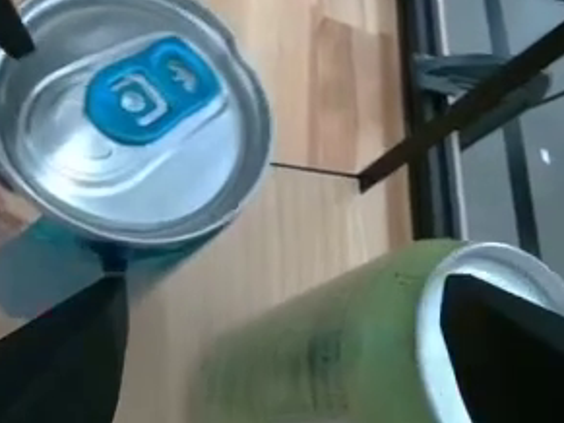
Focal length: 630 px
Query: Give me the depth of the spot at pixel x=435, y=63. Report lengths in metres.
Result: 0.38
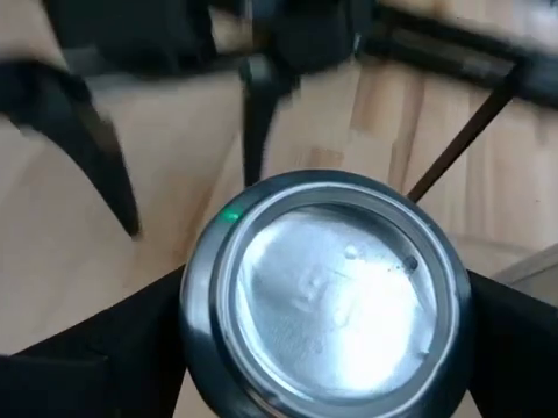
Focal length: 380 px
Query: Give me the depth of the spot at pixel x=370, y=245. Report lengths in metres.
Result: 0.08
